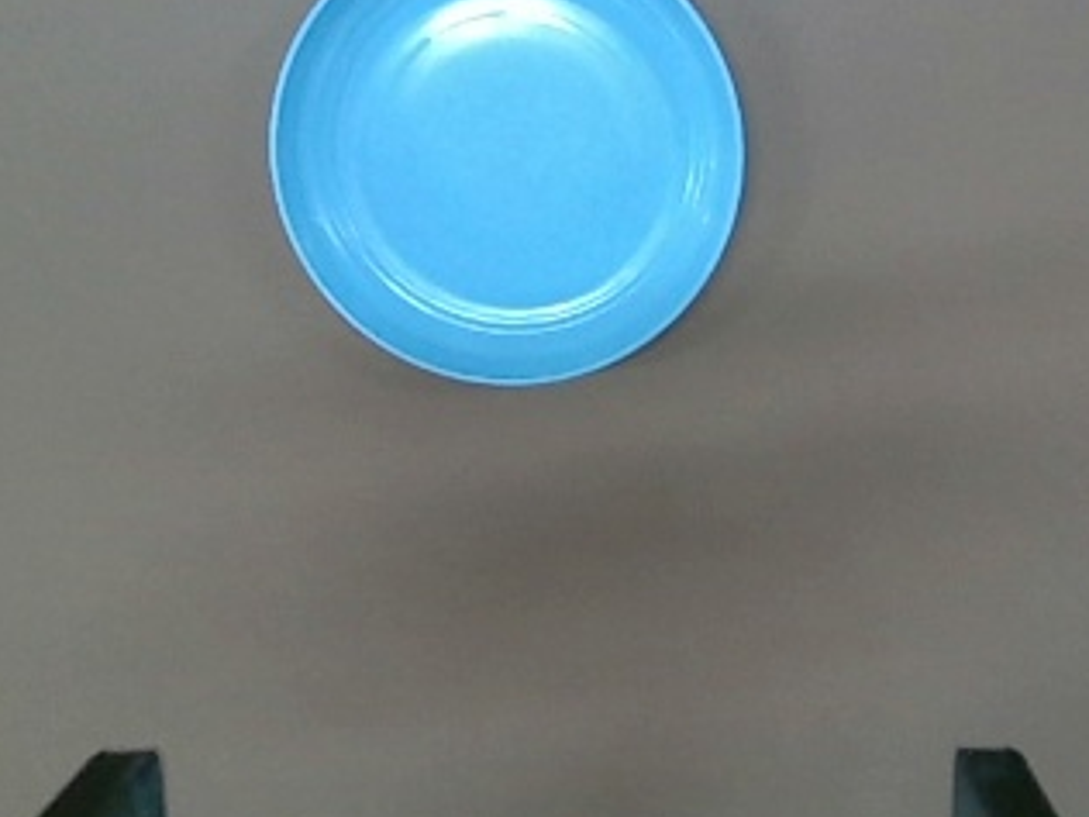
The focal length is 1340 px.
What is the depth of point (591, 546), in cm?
61.3
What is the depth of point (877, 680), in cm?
62.6
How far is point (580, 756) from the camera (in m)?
0.633
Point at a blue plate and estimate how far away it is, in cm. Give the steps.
Position in the image: (508, 153)
Endpoints: (270, 149), (746, 149)
Size in the image = 746 - 270 = 476 px
Physical size ~ 19.9 cm
Distance from the camera = focal length * physical size / size in the image = 1340 * 19.9 / 476 = 56.0 cm
